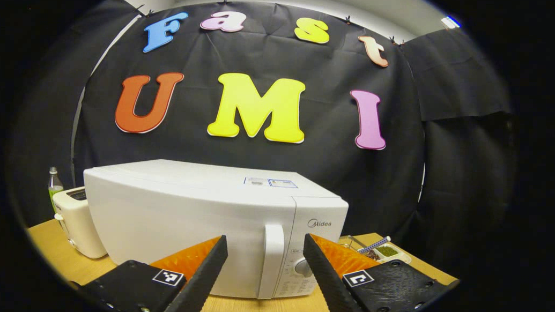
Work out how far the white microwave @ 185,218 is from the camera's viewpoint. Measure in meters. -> 0.154 m.
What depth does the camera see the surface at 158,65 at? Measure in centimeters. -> 48.4 cm.
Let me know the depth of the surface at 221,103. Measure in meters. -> 0.533 m.
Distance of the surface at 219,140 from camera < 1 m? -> Yep.
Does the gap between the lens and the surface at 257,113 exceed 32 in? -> Nope.
